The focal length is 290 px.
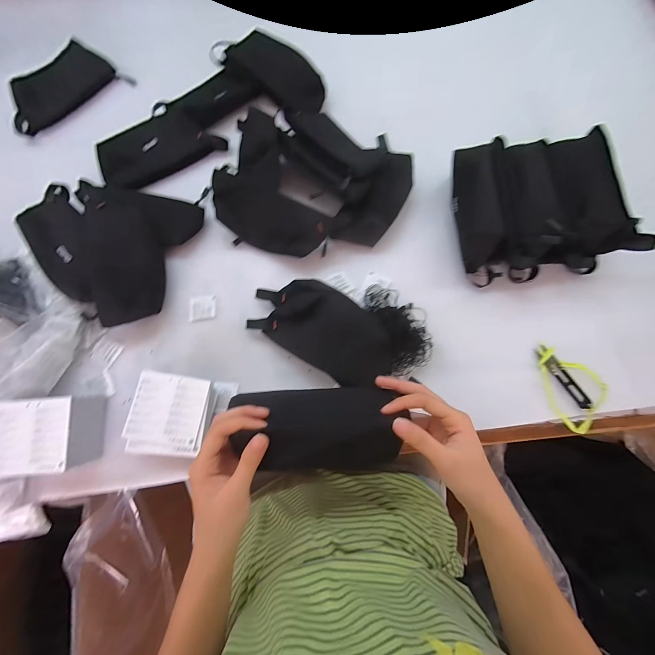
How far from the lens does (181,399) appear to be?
1.322 ft

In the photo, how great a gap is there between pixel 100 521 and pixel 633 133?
1272 millimetres

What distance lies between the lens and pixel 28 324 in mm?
413

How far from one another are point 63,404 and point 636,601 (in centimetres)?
122.7

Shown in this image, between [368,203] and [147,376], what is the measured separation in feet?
1.379

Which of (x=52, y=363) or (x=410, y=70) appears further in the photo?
(x=410, y=70)

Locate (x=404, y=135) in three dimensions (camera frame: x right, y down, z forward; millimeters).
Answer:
(237, -594, 903)

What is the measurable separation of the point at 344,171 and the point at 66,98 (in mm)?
561

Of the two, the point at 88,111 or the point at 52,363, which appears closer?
the point at 52,363

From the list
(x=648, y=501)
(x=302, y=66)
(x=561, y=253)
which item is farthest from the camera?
(x=648, y=501)

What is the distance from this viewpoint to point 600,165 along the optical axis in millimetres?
431

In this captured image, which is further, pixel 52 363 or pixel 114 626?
pixel 114 626

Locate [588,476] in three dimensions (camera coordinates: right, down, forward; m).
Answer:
(0.681, 0.388, 0.764)

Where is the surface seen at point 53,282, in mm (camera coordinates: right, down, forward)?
(-407, -68, 435)

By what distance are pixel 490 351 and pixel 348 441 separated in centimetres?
26.4

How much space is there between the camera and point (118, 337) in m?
0.460

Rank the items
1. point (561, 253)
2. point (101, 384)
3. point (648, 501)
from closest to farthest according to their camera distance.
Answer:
point (561, 253), point (101, 384), point (648, 501)

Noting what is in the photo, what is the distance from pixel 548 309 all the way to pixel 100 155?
0.781 meters

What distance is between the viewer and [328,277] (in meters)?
0.477

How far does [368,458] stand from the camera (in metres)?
0.470

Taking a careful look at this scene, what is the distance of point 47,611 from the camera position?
833 millimetres

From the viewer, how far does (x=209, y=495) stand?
262 millimetres

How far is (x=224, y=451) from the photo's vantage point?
0.287 meters
